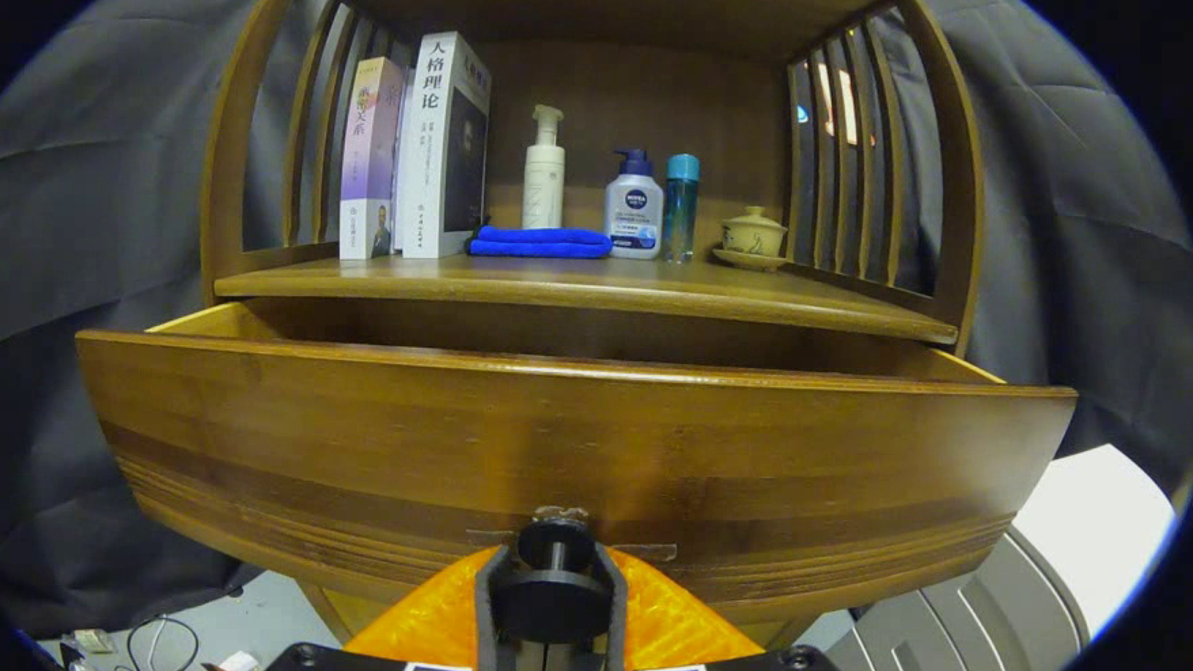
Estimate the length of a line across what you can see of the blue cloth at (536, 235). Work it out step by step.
Physical size ≈ 12.5 cm
Edge pixels: (477, 234), (608, 238)
Size in pixels = √((608 - 477)² + (238 - 234)²) = 131 px
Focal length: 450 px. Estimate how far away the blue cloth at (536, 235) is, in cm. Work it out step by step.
Depth = focal length × physical size / size in pixels = 450 × 12.5 / 131 = 42.9 cm
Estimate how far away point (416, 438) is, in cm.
14.3
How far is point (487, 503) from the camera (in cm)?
15.2
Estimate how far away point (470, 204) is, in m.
0.443
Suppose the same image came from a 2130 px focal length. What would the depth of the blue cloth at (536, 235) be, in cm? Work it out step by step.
Depth = focal length × physical size / size in pixels = 2130 × 12.5 / 131 = 203.2 cm
